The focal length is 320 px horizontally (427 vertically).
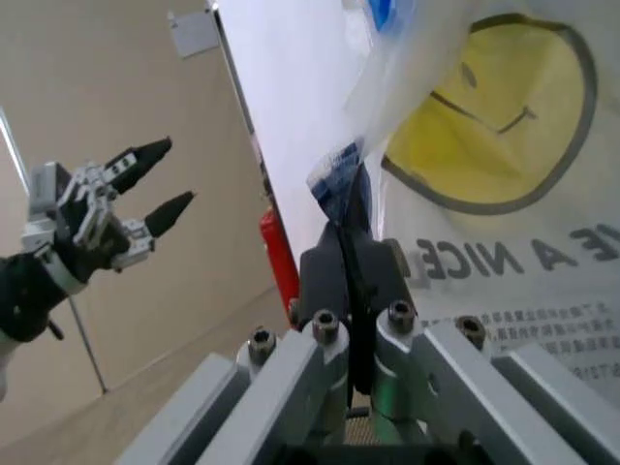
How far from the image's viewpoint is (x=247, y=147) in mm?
2316

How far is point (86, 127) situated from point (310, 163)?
1.86 meters

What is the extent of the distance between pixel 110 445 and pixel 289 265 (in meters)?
0.98

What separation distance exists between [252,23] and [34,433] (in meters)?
2.23

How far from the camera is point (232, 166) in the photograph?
2.27 m

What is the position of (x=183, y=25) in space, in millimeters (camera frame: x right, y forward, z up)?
(-839, 2118, 1056)

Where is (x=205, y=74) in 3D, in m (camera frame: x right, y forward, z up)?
(-0.708, 2.186, 0.834)

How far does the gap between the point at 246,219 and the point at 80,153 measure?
107.4 centimetres

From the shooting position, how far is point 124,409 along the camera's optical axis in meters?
1.59

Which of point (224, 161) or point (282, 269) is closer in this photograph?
point (282, 269)

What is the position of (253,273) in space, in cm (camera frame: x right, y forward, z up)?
(-40.0, 233.9, -22.5)

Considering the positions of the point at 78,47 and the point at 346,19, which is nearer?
the point at 346,19

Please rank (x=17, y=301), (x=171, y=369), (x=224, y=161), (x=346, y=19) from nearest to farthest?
(x=17, y=301) → (x=346, y=19) → (x=171, y=369) → (x=224, y=161)

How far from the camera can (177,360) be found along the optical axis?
1895 mm

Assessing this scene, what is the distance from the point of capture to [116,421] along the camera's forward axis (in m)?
1.48

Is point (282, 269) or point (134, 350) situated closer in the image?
point (282, 269)

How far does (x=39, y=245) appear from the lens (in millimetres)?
295

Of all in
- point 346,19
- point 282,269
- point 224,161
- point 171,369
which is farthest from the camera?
point 224,161

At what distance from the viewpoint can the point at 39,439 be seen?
5.682ft

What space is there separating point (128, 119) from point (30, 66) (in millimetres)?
538

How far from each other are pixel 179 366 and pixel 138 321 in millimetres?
493

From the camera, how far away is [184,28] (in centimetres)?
212.2

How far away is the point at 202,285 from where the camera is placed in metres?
2.20
